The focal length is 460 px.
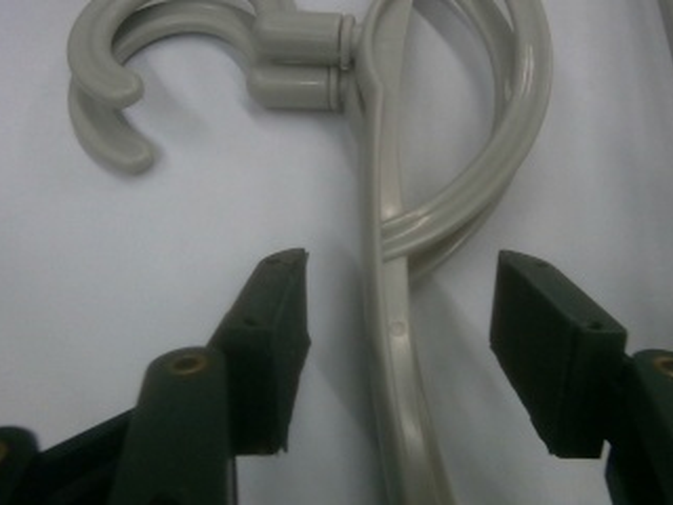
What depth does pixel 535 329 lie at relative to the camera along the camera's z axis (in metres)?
0.077

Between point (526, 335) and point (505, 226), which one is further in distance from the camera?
point (505, 226)

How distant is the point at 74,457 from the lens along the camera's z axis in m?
0.059

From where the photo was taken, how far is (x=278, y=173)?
0.434 ft

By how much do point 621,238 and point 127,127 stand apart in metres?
0.146

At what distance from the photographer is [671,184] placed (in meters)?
0.132

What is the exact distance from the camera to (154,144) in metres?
0.135

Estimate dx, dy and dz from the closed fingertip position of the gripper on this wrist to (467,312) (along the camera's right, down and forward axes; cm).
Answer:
(2.0, 0.7, 0.7)

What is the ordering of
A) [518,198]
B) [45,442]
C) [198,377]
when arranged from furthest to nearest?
[518,198] → [45,442] → [198,377]

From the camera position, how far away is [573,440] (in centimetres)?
7.1

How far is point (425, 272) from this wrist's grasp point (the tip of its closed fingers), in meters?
0.011

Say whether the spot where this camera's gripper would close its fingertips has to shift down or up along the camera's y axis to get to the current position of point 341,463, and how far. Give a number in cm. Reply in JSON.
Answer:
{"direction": "down", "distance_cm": 4.0}

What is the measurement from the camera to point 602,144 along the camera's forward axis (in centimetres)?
13.7

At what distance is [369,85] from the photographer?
0.118 meters

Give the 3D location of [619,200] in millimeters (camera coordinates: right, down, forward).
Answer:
(84, -15, 130)

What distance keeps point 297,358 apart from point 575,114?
118mm

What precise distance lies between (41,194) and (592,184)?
0.518ft

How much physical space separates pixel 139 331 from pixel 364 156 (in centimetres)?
7.2

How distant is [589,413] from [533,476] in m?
0.045

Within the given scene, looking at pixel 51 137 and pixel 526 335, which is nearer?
pixel 526 335

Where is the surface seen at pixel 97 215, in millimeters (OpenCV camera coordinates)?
(-65, -10, 127)

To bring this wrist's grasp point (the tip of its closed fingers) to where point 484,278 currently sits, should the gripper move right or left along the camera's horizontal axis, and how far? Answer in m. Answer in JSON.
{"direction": "right", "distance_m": 0.026}

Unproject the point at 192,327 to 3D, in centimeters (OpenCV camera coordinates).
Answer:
(-3.6, 1.9, 11.7)

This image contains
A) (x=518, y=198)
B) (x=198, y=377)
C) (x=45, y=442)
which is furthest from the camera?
(x=518, y=198)

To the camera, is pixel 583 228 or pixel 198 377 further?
pixel 583 228

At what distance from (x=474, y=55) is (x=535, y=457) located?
0.397 feet

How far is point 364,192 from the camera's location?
11.3 cm
